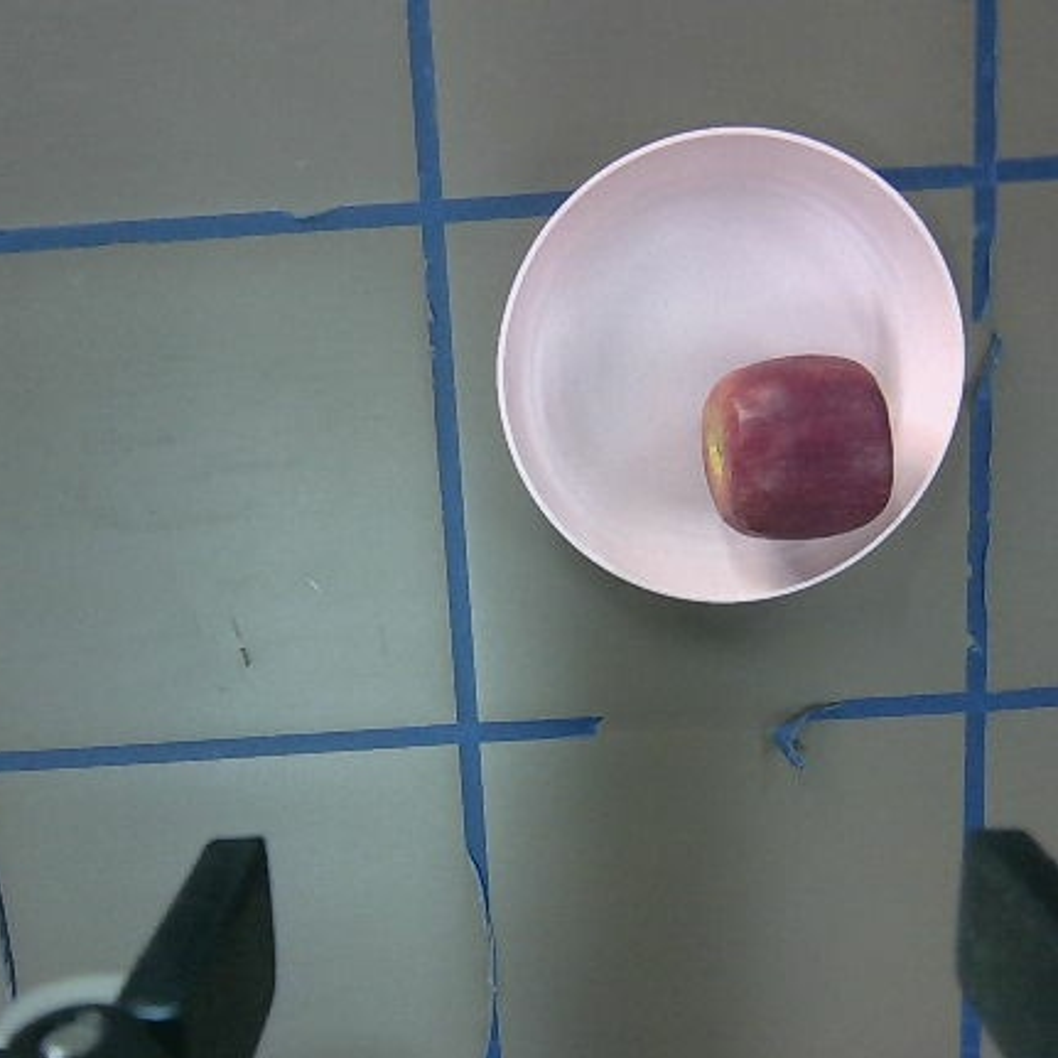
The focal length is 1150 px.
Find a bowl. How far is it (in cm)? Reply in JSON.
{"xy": [725, 246], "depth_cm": 49.3}
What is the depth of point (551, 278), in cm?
48.6
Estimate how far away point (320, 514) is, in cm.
52.1
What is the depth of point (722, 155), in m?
0.47
